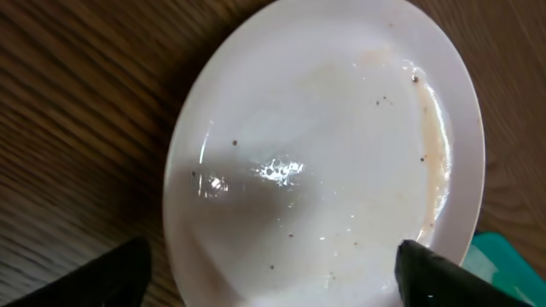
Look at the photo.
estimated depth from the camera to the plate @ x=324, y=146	14.1 centimetres
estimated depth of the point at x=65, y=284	6.1 centimetres
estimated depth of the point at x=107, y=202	11.4 centimetres
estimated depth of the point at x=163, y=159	12.1 centimetres
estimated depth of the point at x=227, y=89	11.6 centimetres
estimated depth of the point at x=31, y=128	10.1 centimetres
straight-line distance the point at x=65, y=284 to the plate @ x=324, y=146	11.2 centimetres
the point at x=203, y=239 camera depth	12.3 centimetres
